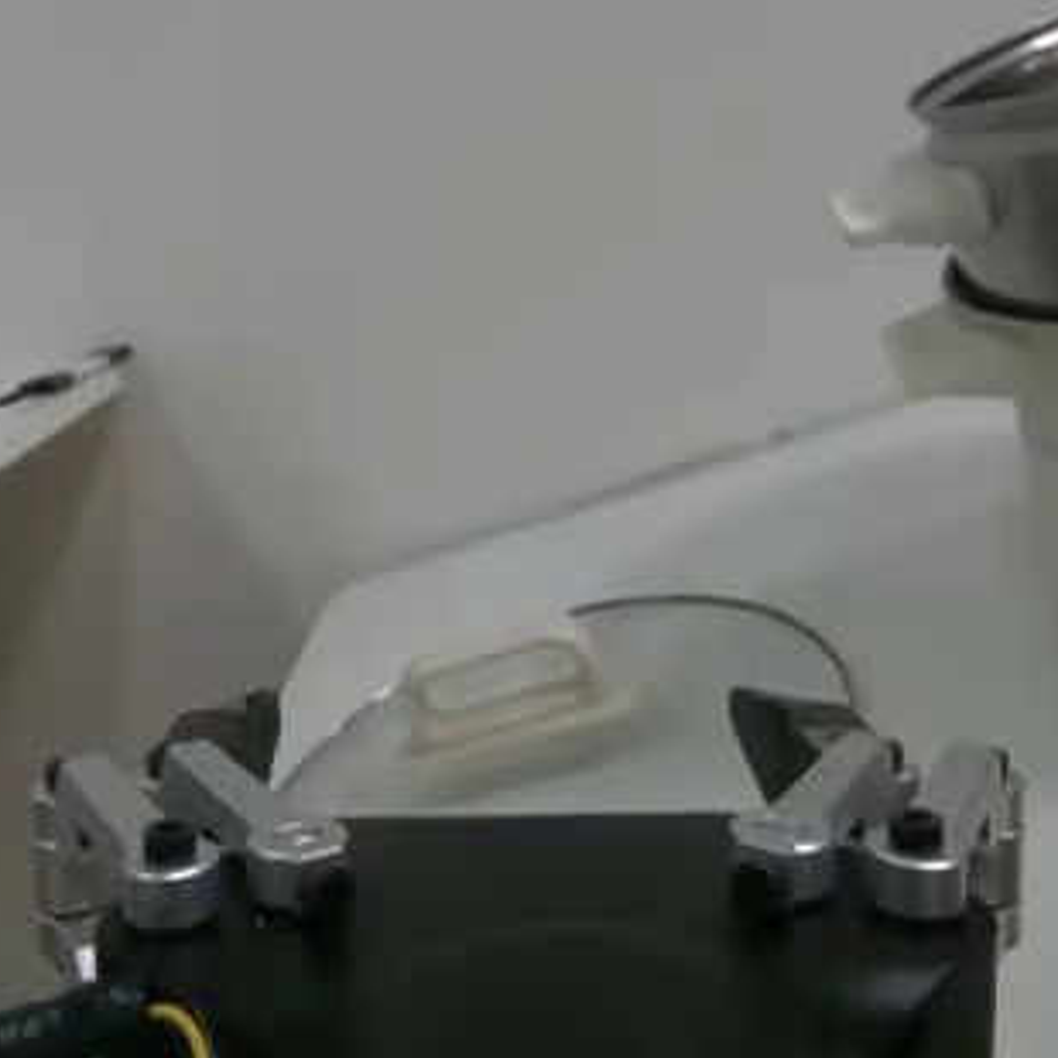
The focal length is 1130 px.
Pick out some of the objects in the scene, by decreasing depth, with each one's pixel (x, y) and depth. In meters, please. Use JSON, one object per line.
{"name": "white plastic handle", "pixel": [518, 686], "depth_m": 0.507}
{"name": "white plastic handle", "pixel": [933, 354], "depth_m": 0.405}
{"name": "white plastic handle", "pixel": [922, 200], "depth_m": 0.378}

